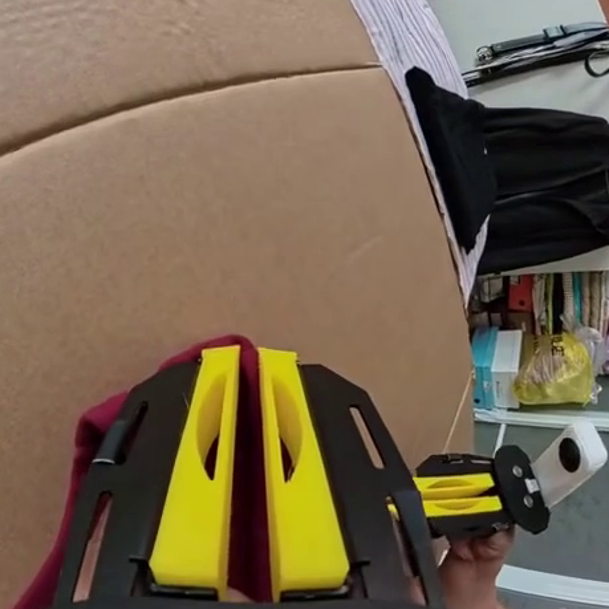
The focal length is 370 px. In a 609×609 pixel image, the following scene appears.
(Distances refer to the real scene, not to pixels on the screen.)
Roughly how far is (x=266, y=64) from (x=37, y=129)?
0.209 metres

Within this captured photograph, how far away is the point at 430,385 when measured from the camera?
1.644 feet

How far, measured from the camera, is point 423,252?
50.7 cm

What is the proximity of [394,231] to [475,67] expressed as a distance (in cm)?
169.8

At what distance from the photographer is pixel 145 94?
19.1cm

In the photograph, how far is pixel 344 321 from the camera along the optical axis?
334mm

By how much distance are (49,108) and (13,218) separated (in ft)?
0.204

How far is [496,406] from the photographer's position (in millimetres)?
2176

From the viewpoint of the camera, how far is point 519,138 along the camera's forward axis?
59.49 inches

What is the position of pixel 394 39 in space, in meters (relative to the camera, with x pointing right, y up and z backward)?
(0.191, 0.510, -0.627)

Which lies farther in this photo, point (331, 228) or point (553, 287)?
point (553, 287)

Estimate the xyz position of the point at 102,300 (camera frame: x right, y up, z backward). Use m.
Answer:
(-0.097, 0.004, -0.164)

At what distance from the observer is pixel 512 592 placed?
3.975ft

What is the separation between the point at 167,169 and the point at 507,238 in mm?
1888

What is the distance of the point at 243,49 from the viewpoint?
265 millimetres

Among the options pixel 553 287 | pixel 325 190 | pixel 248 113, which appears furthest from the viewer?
pixel 553 287

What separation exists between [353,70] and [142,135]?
0.335m

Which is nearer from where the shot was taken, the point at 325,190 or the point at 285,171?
the point at 285,171

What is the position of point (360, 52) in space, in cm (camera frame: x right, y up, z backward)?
(8.5, 33.5, -44.4)

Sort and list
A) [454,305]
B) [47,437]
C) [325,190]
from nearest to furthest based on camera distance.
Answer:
[47,437], [325,190], [454,305]

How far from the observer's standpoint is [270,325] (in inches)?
10.12

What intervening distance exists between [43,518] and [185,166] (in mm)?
206

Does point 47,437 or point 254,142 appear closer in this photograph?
point 47,437
